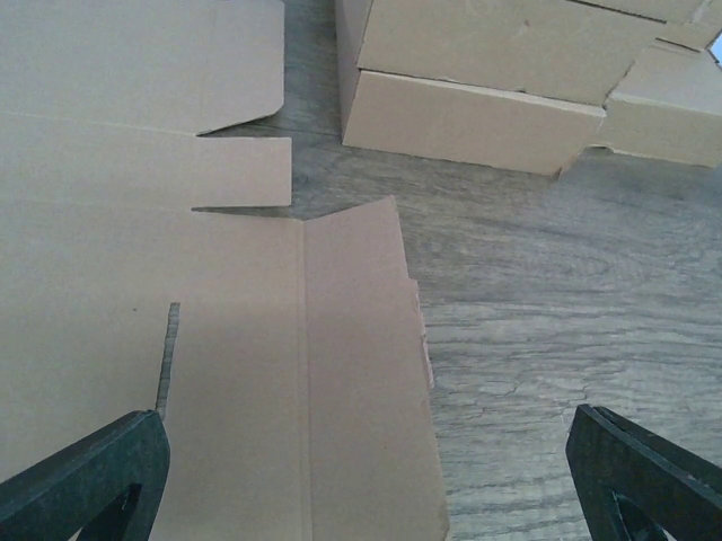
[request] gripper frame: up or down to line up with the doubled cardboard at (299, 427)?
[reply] down
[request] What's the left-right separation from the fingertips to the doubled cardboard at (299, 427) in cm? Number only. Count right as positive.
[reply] -3.1
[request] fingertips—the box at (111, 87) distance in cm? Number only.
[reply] 31.1
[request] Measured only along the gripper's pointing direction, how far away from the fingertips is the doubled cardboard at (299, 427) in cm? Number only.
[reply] 8.5
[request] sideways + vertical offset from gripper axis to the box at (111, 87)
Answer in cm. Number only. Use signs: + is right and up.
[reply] -17.3, 6.2
